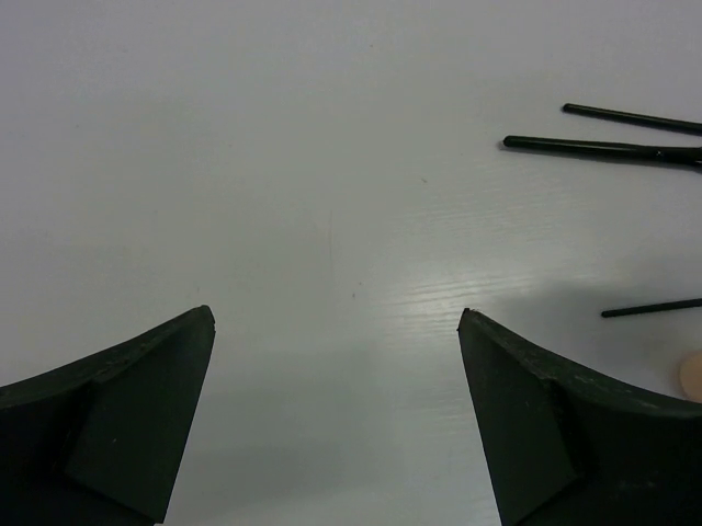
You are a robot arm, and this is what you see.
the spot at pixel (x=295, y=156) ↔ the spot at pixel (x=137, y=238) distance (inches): 4.6
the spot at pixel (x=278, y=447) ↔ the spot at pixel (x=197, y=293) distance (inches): 4.3
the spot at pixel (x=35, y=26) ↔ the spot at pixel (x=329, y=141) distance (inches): 9.0
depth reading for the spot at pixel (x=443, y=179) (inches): 11.7
